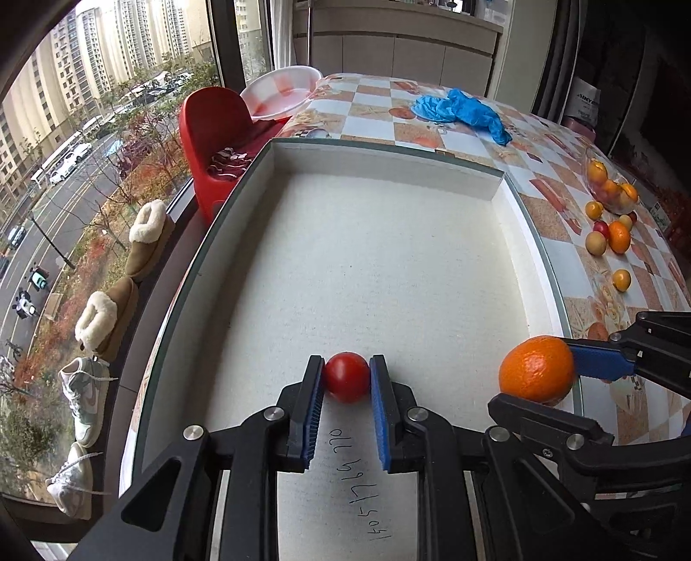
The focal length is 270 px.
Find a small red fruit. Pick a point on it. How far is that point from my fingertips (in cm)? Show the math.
Where the fingertips would meet: at (347, 364), depth ≈ 13.1 cm
Small red fruit: at (348, 376), depth ≈ 11.0 cm
Forward = object depth - fingertip depth = 11.0 - 13.1 = -2.1 cm
Right of the fingertips ≈ 0.0 cm
Down from the fingertips ≈ 0.0 cm
Total distance = √(forward² + right² + down²) = √((-2.1)² + 0.0² + 0.0²) = 2.1 cm
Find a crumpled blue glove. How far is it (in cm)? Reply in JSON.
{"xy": [461, 111], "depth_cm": 30.4}
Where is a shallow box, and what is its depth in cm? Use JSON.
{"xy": [388, 267], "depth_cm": 16.5}
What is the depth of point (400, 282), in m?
0.159
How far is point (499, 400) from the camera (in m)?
0.093
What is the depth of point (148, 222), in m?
0.585
